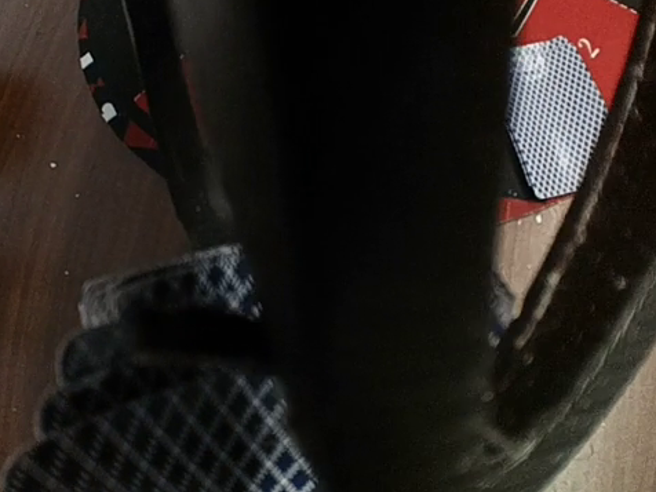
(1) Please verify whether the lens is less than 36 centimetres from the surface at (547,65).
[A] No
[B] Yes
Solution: B
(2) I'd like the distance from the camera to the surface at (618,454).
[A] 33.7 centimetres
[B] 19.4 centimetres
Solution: B
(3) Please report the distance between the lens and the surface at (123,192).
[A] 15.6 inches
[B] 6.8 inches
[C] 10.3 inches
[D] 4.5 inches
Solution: C
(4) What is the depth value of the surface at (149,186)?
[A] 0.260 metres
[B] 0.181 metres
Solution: A
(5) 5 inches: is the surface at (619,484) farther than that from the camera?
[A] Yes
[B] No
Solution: A
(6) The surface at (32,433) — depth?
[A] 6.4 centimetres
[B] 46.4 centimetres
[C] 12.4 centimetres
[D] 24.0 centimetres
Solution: D
